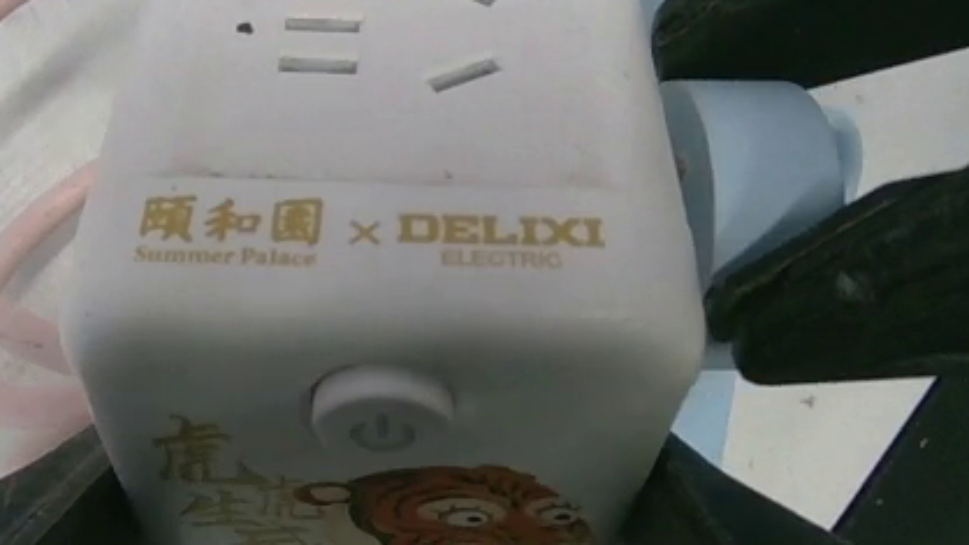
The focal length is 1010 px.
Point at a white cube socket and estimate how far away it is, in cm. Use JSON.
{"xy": [385, 258], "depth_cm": 8.3}
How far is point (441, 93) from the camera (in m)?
0.094
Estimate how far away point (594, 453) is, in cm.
9.4
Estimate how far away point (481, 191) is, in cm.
8.7
